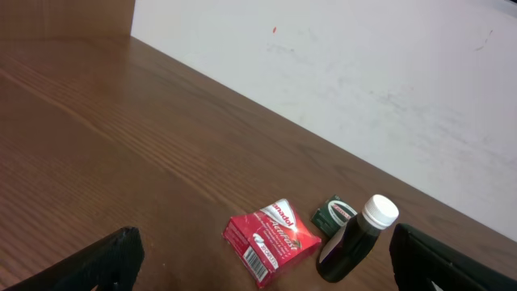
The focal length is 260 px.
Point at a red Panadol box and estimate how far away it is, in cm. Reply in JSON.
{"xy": [268, 235], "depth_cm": 27.2}
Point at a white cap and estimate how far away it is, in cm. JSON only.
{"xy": [380, 211], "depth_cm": 25.7}
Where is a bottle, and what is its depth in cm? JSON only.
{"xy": [349, 246], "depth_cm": 27.5}
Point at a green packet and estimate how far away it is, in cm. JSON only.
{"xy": [333, 214], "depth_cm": 35.9}
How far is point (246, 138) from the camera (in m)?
0.49
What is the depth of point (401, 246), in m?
0.09
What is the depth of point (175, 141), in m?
0.41
